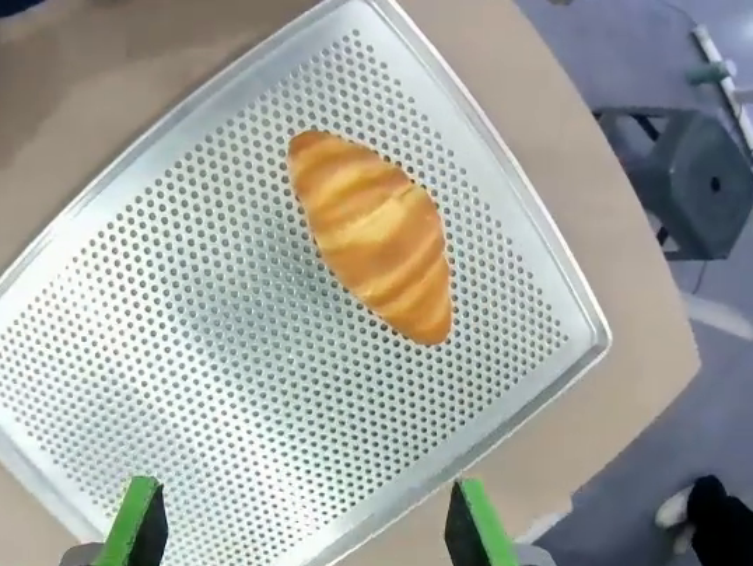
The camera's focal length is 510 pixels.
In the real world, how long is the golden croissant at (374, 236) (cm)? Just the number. 13.1
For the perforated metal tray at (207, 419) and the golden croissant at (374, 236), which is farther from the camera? perforated metal tray
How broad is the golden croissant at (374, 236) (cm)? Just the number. 7.0
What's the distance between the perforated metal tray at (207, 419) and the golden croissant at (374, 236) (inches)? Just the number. 6.5
